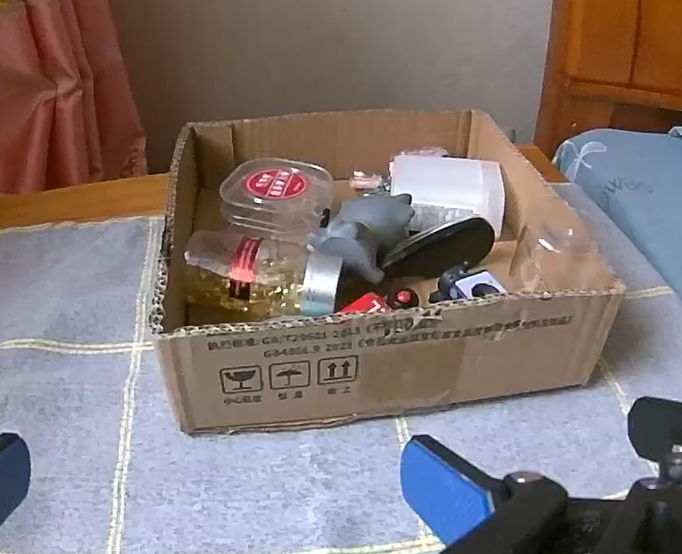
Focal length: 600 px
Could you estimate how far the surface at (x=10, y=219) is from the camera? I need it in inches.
About 18.4 inches.
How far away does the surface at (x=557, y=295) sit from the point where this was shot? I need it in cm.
Approximately 29.2 centimetres.
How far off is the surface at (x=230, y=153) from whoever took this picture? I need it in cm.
Looks like 47.1 centimetres.
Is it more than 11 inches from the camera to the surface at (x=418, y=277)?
yes
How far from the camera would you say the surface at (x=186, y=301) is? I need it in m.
The camera is 0.348 metres from the surface at (x=186, y=301).
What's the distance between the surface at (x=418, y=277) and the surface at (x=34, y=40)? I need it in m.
About 0.547 metres apart.
